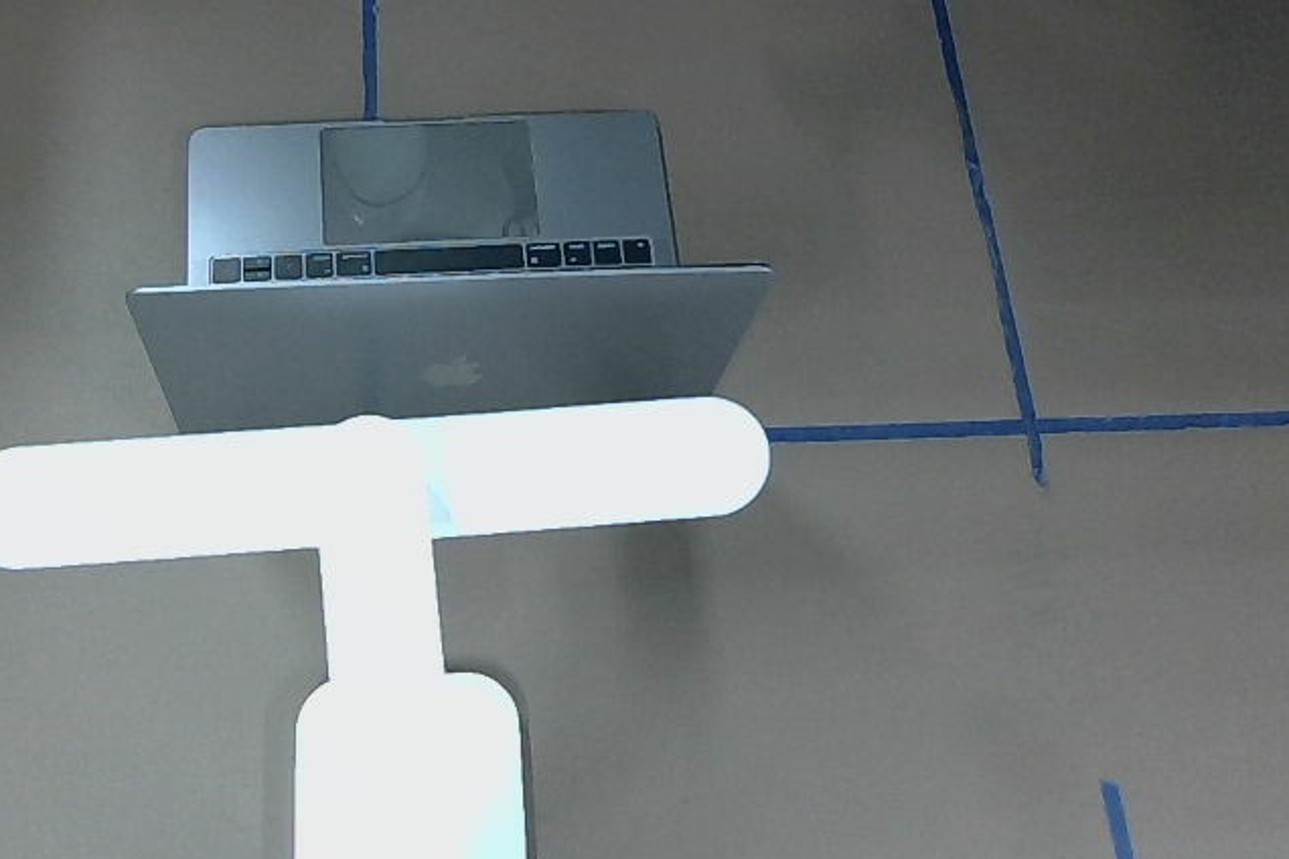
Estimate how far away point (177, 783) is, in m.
0.755
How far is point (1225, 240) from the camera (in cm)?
91.7
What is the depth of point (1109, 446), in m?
0.854
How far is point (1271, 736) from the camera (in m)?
0.787
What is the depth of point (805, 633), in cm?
80.5
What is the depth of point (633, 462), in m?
0.483
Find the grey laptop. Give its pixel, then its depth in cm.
(361, 266), 87.2 cm
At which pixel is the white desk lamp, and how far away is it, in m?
(412, 843), 0.427 m
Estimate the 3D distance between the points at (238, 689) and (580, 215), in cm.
35.5
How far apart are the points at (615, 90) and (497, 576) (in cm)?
33.9
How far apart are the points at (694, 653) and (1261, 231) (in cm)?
48.0
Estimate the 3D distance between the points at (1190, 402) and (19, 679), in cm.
72.0
